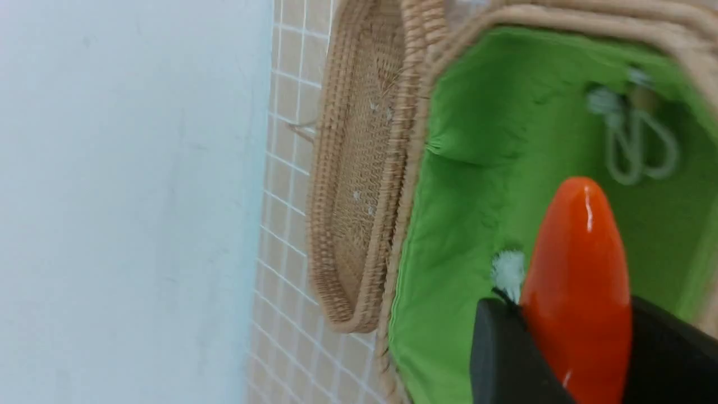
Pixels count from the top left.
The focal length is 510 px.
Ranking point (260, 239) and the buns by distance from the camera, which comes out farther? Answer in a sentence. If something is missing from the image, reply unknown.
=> unknown
